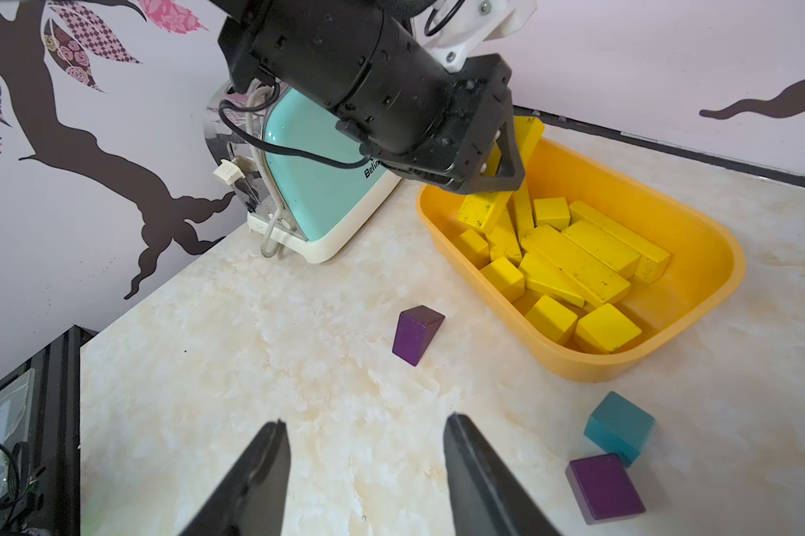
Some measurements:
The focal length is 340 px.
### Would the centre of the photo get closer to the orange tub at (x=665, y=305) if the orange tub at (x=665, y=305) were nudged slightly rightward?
no

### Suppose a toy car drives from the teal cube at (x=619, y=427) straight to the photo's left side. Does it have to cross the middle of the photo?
yes

